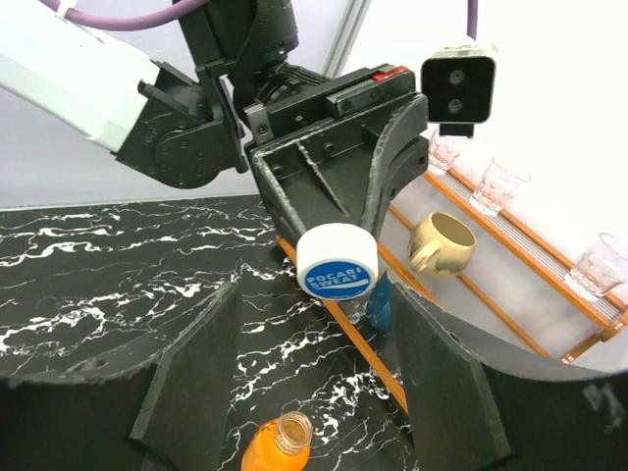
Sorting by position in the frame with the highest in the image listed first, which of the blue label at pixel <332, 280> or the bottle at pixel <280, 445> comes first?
The blue label.
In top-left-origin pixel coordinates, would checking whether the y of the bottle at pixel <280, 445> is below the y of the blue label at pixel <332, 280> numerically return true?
No.
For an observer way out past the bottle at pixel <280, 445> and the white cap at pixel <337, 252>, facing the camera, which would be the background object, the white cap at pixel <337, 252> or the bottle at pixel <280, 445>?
The white cap.
